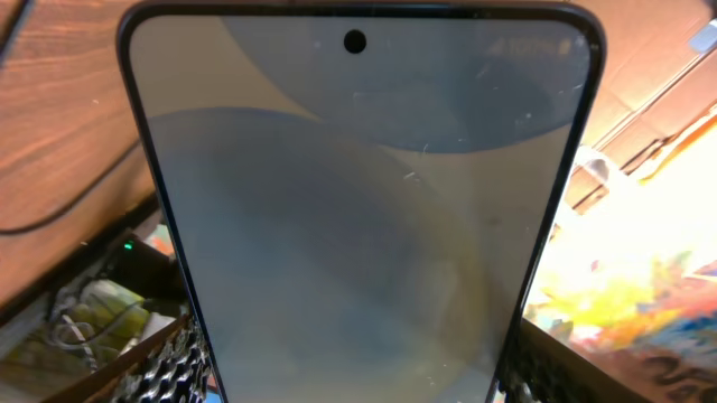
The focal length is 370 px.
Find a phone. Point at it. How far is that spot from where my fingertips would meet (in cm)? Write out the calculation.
Where the fingertips would meet: pixel (355, 331), depth ≈ 9.5 cm
Phone: pixel (362, 128), depth ≈ 6.2 cm
Ahead = object depth − fingertip depth = 6.2 − 9.5 = -3.3 cm
Right of the fingertips ≈ 0.1 cm
Down from the fingertips ≈ -4.6 cm
Straight-line distance = √(ahead² + right² + down²) = √((-3.3)² + 0.1² + (-4.6)²) = 5.7 cm
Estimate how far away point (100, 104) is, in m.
0.316
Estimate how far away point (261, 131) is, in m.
0.062
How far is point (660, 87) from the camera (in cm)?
81.6
